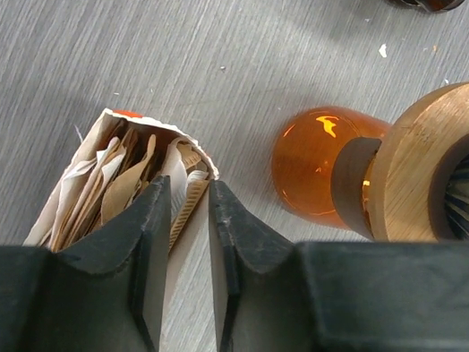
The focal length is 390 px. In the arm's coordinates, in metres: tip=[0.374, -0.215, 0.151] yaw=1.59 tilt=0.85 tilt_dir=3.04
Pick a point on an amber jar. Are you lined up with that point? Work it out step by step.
Amber jar: at (329, 139)
Going straight down, the gripper lands at: (185, 182)
Offset right in the image ≈ 0.098 m
Offset up in the image ≈ 0.015 m
Image right, in the arm's axes = (cos(yaw), sin(yaw)) = (cos(1.59), sin(1.59)) = (-0.019, 1.000)
Image up, in the arm's axes = (-sin(yaw), cos(yaw)) = (-1.000, -0.019)
Move = offset right × image right + offset up × image up = 0.098 × (-0.019, 1.000) + 0.015 × (-1.000, -0.019) = (-0.017, 0.098) m
Goal = tip + move = (0.374, -0.215) + (-0.017, 0.098) = (0.357, -0.117) m
Length of the move = √((-0.017)² + 0.098²) = 0.099 m
Lined up (within 0.02 m)? 0.099 ≥ 0.02, so no
